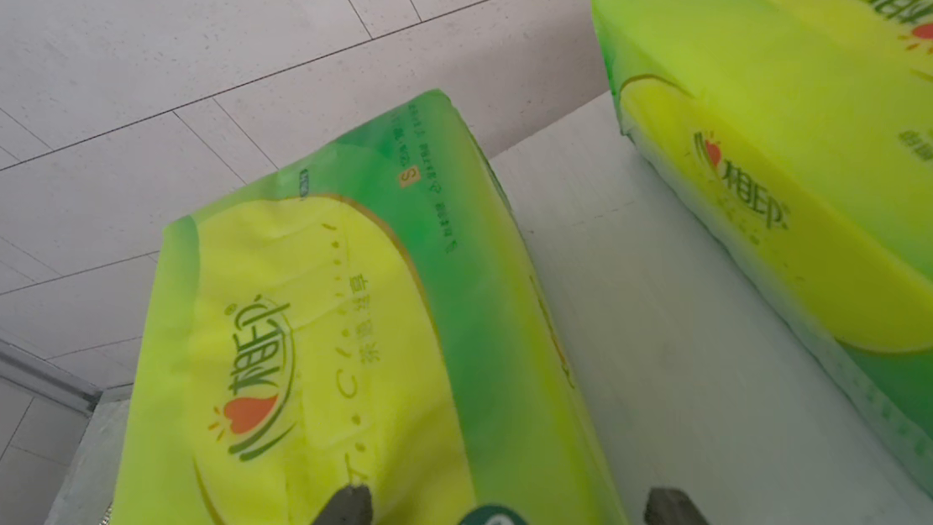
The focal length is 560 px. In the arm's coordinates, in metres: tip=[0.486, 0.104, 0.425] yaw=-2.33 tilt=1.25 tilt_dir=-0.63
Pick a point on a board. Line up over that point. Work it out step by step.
Board: pixel (728, 354)
Spot straight below the gripper: (511, 512)
Error right in the picture ≈ 0.042 m
Error up in the picture ≈ 0.049 m
Picture right, in the arm's axes = (cos(yaw), sin(yaw)) = (cos(-2.33), sin(-2.33)) = (-0.688, -0.725)
Picture up, in the arm's axes = (-sin(yaw), cos(yaw)) = (0.725, -0.688)
Move = error right × picture right + error up × picture up = 0.042 × (-0.688, -0.725) + 0.049 × (0.725, -0.688) = (0.007, -0.064) m
New position = tip + move = (0.486, 0.104) + (0.007, -0.064) = (0.493, 0.040) m
Length of the move = √(0.007² + (-0.064)²) = 0.064 m
Lined up to begin with (within 0.02 m)? 0.064 ≥ 0.02, so no
